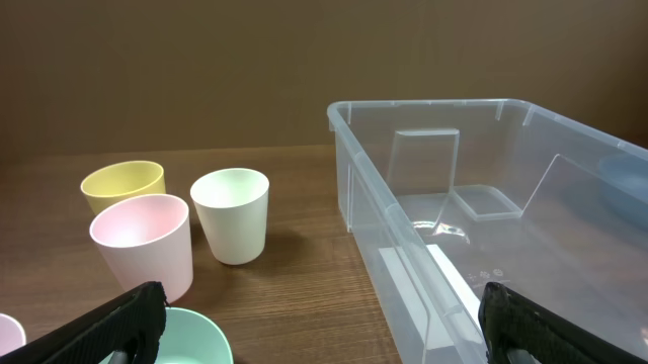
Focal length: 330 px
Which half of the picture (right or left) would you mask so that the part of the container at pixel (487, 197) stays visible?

left

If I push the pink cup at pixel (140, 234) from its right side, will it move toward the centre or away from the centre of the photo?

away from the centre

